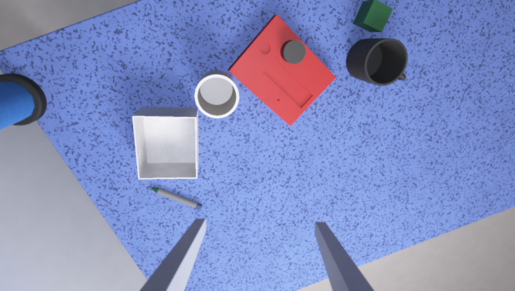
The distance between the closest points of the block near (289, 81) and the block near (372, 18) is 9.6 cm.
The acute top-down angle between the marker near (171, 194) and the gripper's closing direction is 29°.
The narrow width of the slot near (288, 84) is 3.4 cm.
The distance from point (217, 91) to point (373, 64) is 32.6 cm.
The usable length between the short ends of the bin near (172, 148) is 11.7 cm.
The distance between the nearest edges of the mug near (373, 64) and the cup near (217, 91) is 22.9 cm.
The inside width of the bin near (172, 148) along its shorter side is 10.2 cm.
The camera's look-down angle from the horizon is 67°.
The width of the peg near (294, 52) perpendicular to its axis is 4.0 cm.
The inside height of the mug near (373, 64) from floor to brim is 7.4 cm.
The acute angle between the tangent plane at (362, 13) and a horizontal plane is 90°.
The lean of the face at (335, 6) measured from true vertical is 90°.
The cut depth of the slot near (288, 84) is 0.4 cm.
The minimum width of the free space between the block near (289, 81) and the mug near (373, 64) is 3.6 cm.
